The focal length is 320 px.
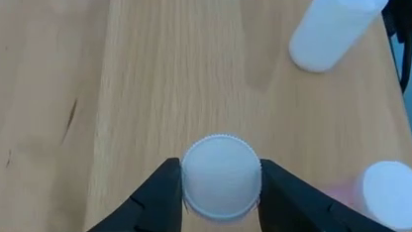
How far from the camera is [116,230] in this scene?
6.0cm

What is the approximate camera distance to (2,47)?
0.251m

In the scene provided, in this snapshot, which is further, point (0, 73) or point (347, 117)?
point (0, 73)

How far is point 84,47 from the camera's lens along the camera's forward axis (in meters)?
0.259

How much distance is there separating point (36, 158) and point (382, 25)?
10.52 inches

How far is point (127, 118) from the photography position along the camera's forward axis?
19.2 cm

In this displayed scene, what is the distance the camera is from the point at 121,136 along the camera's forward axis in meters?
0.187

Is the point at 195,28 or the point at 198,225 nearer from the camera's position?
the point at 198,225

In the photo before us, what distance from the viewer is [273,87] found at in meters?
0.211

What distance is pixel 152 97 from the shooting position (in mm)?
199

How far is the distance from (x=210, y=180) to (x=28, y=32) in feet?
0.771

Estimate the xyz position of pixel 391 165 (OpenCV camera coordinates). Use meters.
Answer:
(0.075, 0.020, 0.132)

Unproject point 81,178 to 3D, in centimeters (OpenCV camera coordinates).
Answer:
(-8.8, 4.4, 22.0)

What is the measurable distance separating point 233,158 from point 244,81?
11.4cm

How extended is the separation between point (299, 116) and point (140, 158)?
0.102 m

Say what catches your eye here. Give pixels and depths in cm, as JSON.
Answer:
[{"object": "shelf", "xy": [168, 60], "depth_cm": 21.0}, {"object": "white-capped bottle", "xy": [220, 176], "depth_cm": 10.1}]

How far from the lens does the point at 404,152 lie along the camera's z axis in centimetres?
20.2

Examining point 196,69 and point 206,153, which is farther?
point 196,69
